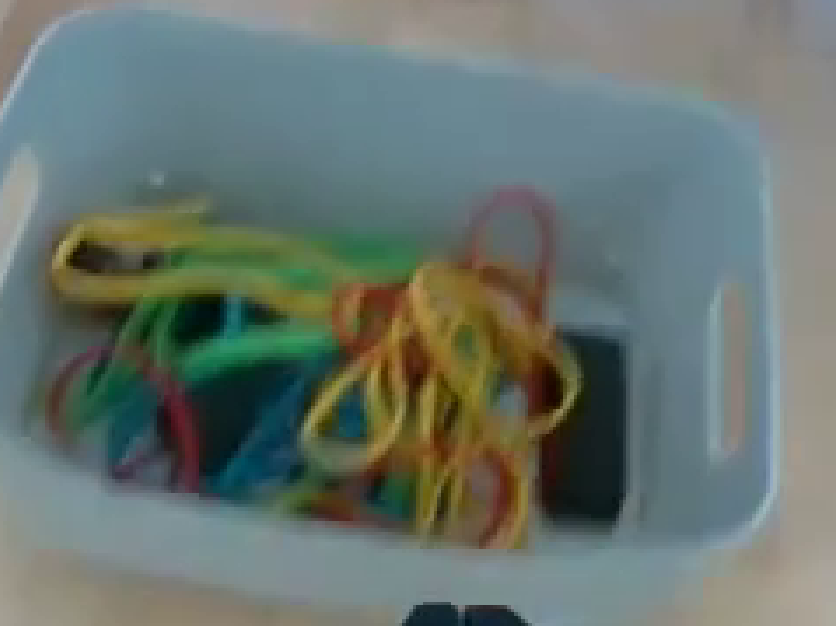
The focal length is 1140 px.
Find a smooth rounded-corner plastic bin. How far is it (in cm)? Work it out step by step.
Pixel: (337, 138)
Endpoints: (311, 601), (396, 55)
Size in the image = √((396 − 311)² + (601 − 55)²) = 553 px
True size ≈ 14.8 cm
Depth = focal length × true size ÷ size in the image = 1140 × 14.8 ÷ 553 = 30.5 cm
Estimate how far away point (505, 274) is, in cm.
35.1
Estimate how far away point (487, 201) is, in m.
0.34
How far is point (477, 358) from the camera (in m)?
0.32
